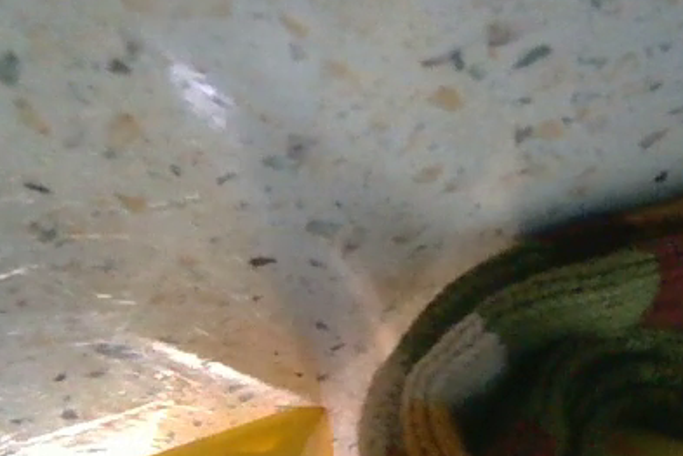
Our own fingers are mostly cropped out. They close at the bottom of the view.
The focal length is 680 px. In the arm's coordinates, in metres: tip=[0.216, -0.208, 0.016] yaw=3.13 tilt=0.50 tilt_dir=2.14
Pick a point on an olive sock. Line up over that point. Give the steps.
Olive sock: pixel (570, 355)
Spot straight below the gripper: (424, 392)
Error right in the image ≈ 0.016 m
Error up in the image ≈ 0.021 m
Image right, in the arm's axes = (cos(yaw), sin(yaw)) = (cos(3.13), sin(3.13)) = (-1.000, 0.012)
Image up, in the arm's axes = (-sin(yaw), cos(yaw)) = (-0.012, -1.000)
Move = error right × image right + error up × image up = 0.016 × (-1.000, 0.012) + 0.021 × (-0.012, -1.000) = (-0.016, -0.021) m
Goal = tip + move = (0.216, -0.208) + (-0.016, -0.021) = (0.200, -0.229) m
Distance to move = √((-0.016)² + (-0.021)²) = 0.026 m
Lined up before the move (within 0.02 m)? 0.026 ≥ 0.02, so no
